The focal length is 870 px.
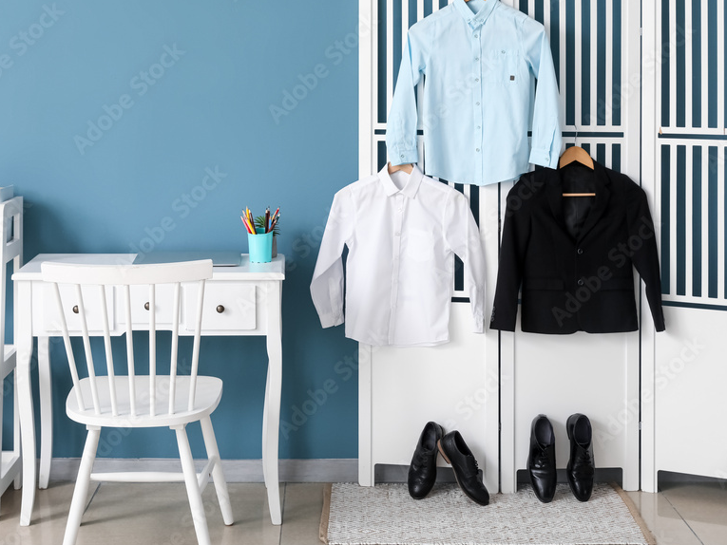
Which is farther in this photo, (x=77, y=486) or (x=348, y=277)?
(x=348, y=277)

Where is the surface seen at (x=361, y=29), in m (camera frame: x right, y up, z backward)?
(-0.01, 0.83, -2.95)

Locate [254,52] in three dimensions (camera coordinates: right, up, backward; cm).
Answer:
(-38, 77, -302)

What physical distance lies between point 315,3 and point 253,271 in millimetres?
984

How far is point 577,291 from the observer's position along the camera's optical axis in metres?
2.97

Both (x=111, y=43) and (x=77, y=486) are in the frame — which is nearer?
(x=77, y=486)

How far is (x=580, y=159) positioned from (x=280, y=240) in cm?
109

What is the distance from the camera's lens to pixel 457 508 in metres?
2.90

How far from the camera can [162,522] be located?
2797mm

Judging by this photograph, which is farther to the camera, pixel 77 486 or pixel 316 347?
pixel 316 347

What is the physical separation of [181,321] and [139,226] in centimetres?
52

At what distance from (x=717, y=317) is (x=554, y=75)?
98cm

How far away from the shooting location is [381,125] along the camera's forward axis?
3013 millimetres

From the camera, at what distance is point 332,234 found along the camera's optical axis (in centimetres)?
300

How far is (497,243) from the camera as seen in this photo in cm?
302

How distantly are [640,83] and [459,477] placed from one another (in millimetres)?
1474

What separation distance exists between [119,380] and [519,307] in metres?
1.37

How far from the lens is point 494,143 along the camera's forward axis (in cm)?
293

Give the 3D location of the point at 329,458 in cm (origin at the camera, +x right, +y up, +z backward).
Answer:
(-13, -68, -319)

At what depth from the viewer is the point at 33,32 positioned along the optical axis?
9.84 ft

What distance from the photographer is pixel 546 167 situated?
295cm
